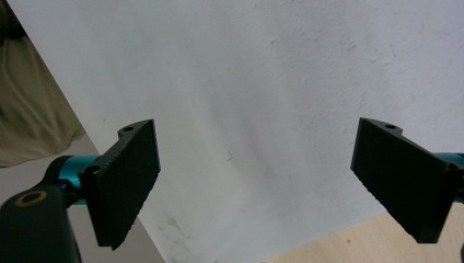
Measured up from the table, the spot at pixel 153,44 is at 0.0 centimeters.
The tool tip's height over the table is 8.1 centimeters.
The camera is 19.0 centimeters above the table.
